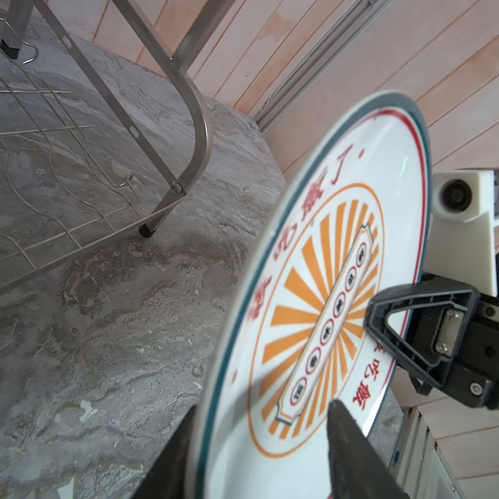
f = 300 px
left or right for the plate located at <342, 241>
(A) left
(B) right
B
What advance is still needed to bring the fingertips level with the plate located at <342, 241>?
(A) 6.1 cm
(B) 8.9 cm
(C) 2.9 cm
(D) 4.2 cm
D
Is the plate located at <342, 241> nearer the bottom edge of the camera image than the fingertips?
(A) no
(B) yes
A
